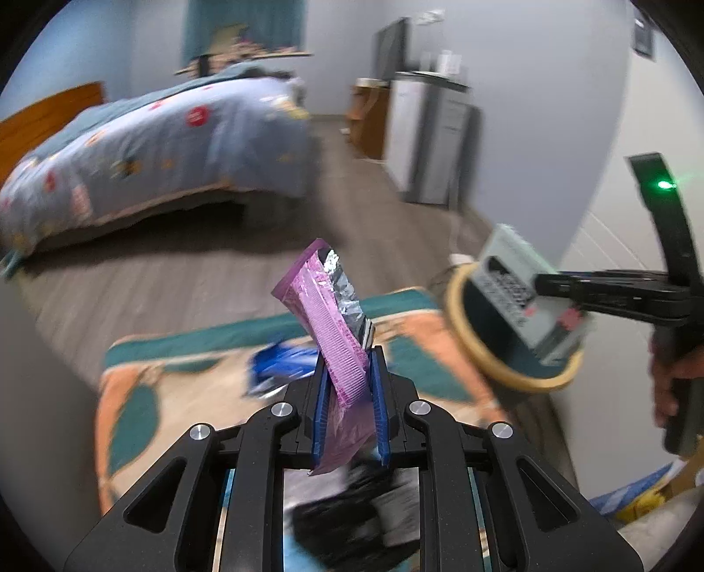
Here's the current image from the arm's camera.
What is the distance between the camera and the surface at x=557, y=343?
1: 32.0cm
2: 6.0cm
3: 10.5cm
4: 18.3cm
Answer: 4: 18.3cm
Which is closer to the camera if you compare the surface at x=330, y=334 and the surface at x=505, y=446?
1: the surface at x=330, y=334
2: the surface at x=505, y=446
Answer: 2: the surface at x=505, y=446
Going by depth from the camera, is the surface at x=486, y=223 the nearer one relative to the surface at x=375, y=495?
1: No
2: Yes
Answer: 1: No
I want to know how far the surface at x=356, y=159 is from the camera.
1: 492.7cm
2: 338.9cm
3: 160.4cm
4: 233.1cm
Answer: 3: 160.4cm
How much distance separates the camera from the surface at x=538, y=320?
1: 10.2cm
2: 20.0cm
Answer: 2: 20.0cm
